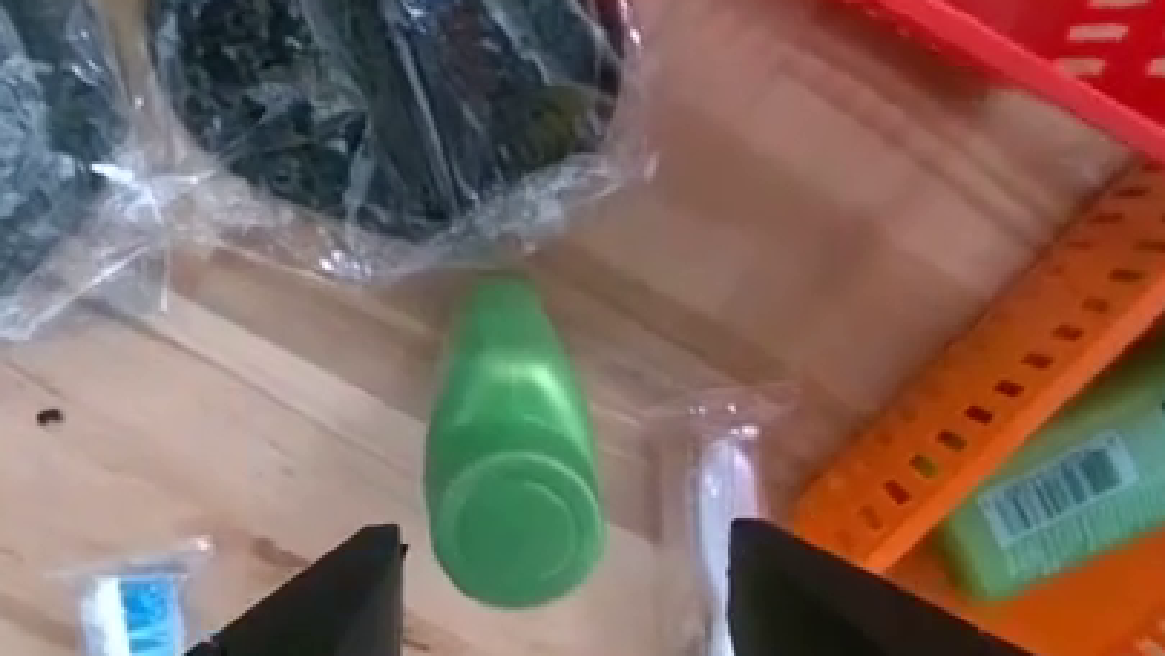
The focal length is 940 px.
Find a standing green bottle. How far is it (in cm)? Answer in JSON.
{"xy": [516, 476], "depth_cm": 11.8}
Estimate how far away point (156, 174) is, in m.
0.194
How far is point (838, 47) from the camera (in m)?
0.196
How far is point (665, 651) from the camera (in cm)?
23.3
